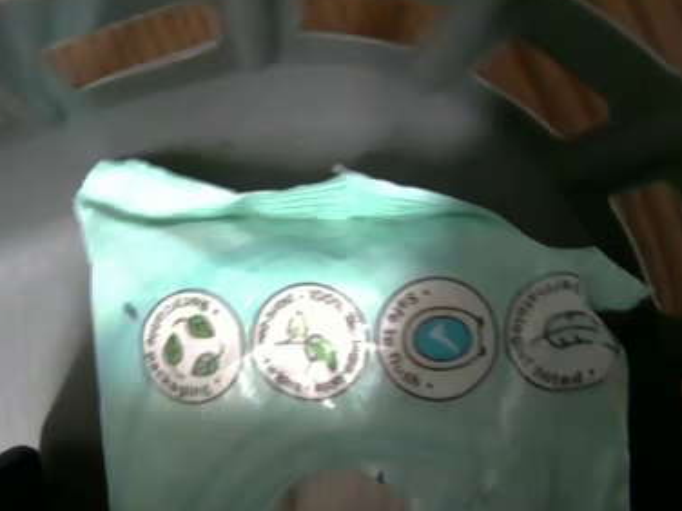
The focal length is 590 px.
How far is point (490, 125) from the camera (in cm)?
9.1
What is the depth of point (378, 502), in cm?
7.1
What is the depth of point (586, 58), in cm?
6.9
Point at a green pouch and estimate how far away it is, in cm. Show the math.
Position in the image: (347, 330)
Edges: (100, 380), (626, 380)
Span in pixels = 626 - 100 = 526 px
Real span ≈ 6.7 cm
Depth = focal length * real span / span in pixels = 590 * 6.7 / 526 = 7.5 cm
